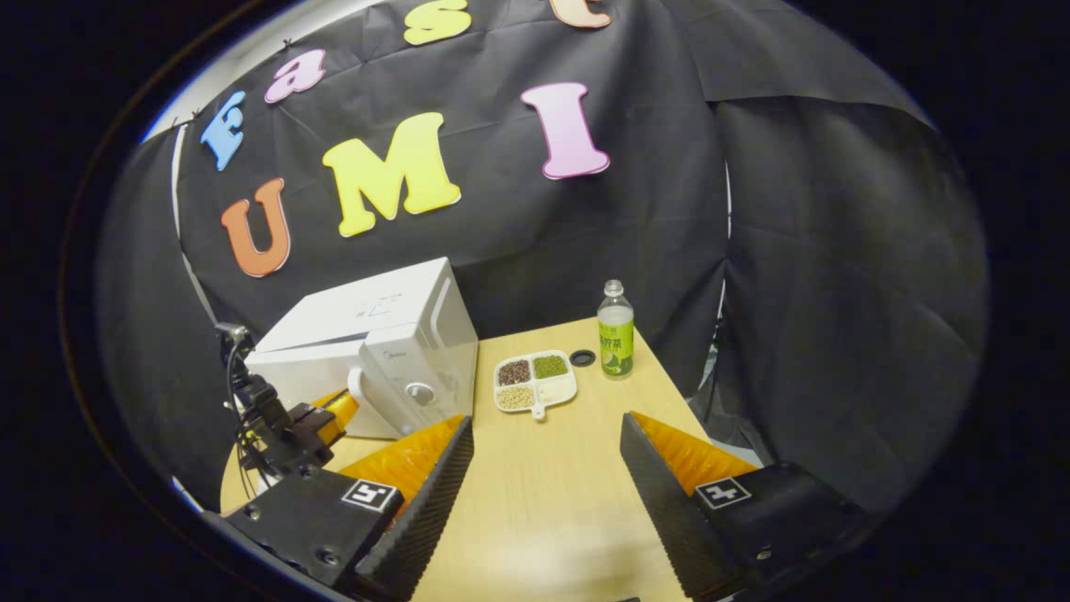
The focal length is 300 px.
[request] Estimate where the bottle is relative to the camera in 3D, returning x, y, z in meters with axes x right, y down, z forward.
[reply] (0.119, 0.006, 0.455)
